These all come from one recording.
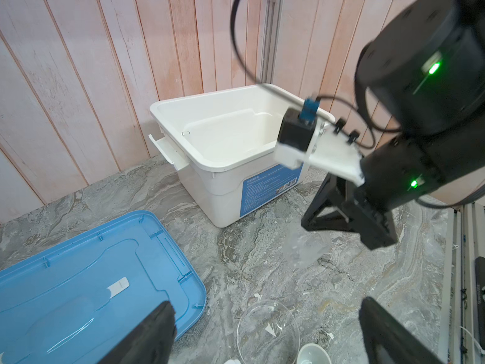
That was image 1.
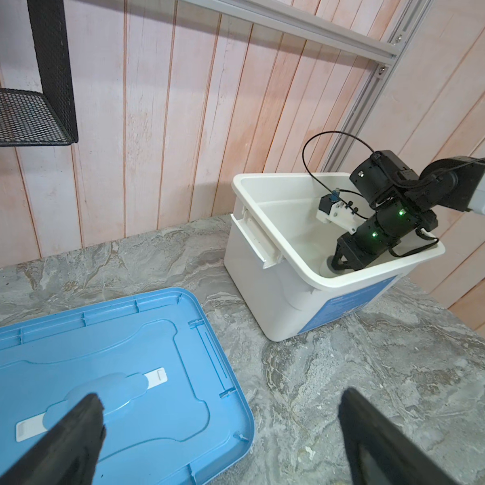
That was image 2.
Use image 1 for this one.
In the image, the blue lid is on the left.
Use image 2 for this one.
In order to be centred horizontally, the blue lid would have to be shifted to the right.
